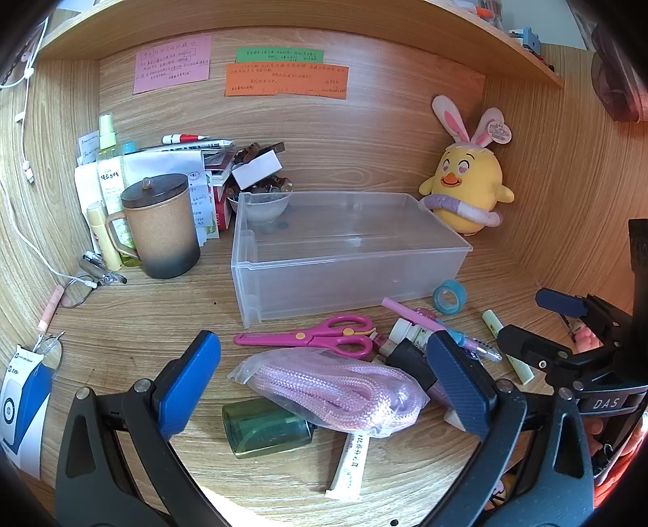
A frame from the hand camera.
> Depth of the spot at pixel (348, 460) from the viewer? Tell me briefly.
The camera sees the spot at pixel (348, 460) at a depth of 5.1 inches.
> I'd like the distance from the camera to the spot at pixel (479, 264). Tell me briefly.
From where the picture was taken, the spot at pixel (479, 264) is about 14.3 inches away.
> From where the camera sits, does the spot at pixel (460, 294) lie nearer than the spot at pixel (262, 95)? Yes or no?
yes
